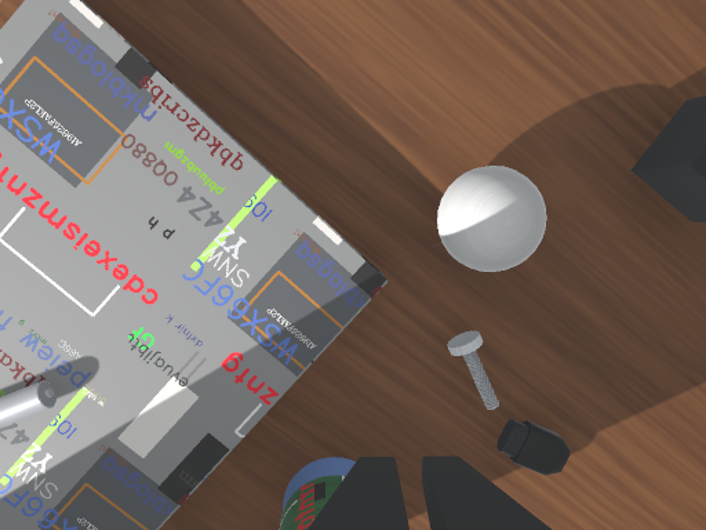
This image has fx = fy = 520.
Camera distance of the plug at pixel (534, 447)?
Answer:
Approximately 219 millimetres
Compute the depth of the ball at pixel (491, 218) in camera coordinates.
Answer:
Approximately 177 millimetres
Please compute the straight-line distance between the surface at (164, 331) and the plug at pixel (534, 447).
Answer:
Approximately 158 millimetres
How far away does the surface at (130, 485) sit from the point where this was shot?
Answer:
Approximately 202 millimetres
